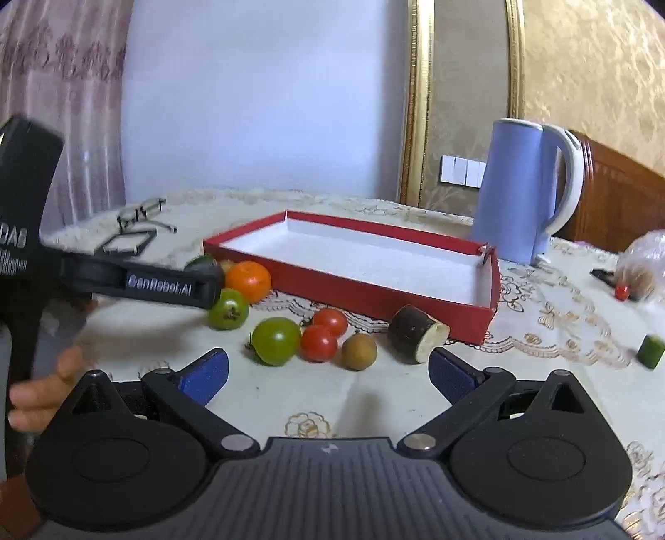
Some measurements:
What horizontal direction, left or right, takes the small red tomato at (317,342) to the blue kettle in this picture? right
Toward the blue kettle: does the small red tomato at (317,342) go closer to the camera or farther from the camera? farther
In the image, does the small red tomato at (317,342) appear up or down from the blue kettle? down
